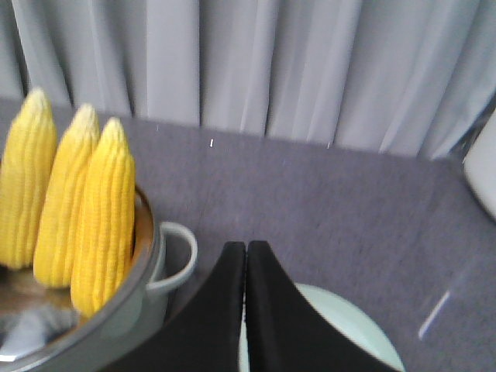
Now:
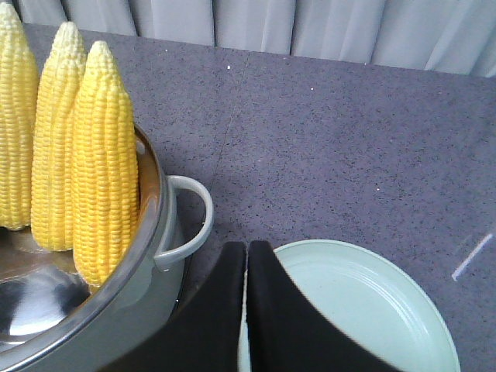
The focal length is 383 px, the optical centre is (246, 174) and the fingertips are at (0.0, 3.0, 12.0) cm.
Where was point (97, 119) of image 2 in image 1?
[107, 177]
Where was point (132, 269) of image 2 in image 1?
[127, 295]
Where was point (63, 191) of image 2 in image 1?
[68, 235]
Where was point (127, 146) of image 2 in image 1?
[129, 199]
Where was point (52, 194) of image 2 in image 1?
[57, 237]
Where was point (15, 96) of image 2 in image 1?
[36, 158]
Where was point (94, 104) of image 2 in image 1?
[105, 165]
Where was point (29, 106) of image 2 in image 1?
[46, 166]
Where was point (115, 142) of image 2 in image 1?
[119, 195]
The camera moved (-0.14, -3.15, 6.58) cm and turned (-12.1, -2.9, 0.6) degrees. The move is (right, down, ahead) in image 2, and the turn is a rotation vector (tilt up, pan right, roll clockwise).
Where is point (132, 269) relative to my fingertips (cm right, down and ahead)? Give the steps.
In image 1: (127, 295)
Lens distortion: small
Corrected for the turn = (127, 295) rotated by (12.1, 2.9, -0.6) degrees = (153, 210)
Disparity in y = 210 - 269 = -59 px
Pixels from centre = 210 - 174 = 36 px
Depth = (focal length * move down - pixels from centre * move ahead) / disparity = (383 * (-3.15) - 36 * 6.58) / (-59) = (-1206.45 - 236.88) / (-59) = -1443.33 / (-59) = 24.5 cm
Right of the camera = (x - centre x) * depth / focal length = (132 - 246) * 24.5 / 383 = -7.3 cm
Down from the camera = (y - centre y) * depth / focal length = (269 - 174) * 24.5 / 383 = 6.1 cm
From the fingertips = (right, down, depth) - fingertips = (-7.3, 6.1, 24.5) - (0.0, 3.0, 12.0) = (-7.3, 3.1, 12.5) cm
Between the fingers? no
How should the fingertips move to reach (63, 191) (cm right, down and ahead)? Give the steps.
In image 1: (68, 235)
Lens distortion: small
Corrected for the turn = (68, 235) rotated by (12.1, 2.9, -0.6) degrees = (93, 155)
Disparity in y = 155 - 191 = -36 px
Pixels from centre = 155 - 174 = -19 px
Depth = (focal length * move down - pixels from centre * move ahead) / disparity = (383 * (-3.15) - (-19) * 6.58) / (-36) = (-1206.45 - (-125.02)) / (-36) = -1081.43 / (-36) = 30.0 cm
Right of the camera ≈ -14.1 cm
Down from the camera ≈ 1.4 cm
From the fingertips = (right, down, depth) - fingertips = (-14.1, 1.4, 30.0) - (0.0, 3.0, 12.0) = (-14.1, -1.6, 18.0) cm
Between the fingers? no
